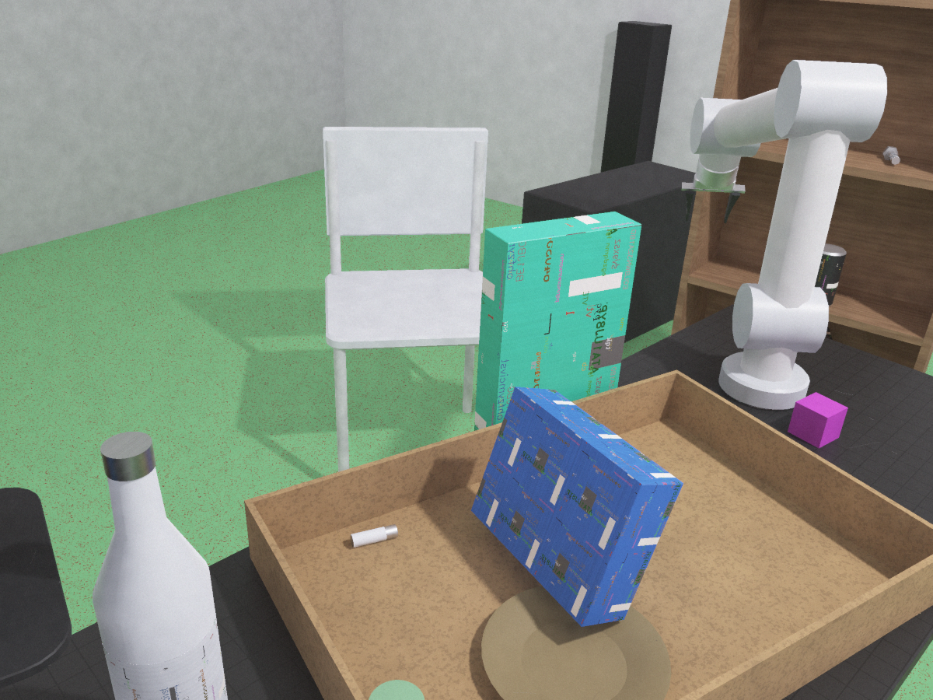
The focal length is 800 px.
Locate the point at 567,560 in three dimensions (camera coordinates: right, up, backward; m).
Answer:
(0.095, -0.197, -0.750)

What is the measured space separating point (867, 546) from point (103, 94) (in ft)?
11.96

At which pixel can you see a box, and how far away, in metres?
(553, 308), 0.946 metres

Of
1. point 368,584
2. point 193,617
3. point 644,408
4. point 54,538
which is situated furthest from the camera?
point 54,538

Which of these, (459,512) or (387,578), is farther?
(459,512)

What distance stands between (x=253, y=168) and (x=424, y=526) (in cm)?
385.5

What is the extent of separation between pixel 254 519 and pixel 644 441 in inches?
20.75

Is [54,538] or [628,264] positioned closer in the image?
[628,264]

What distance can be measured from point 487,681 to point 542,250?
0.45 m

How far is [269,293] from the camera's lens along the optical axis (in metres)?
3.17

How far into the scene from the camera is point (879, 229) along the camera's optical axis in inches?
67.82

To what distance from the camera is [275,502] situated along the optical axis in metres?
0.82

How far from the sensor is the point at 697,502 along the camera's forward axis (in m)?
0.95

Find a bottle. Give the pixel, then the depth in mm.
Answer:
[153, 589], 519 mm

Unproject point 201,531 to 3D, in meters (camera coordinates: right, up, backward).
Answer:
(-0.634, -0.434, -1.916)

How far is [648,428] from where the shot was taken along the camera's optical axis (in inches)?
43.01

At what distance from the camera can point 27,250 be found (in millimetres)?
3460

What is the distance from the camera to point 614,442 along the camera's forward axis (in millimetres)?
765

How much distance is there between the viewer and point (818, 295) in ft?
3.67
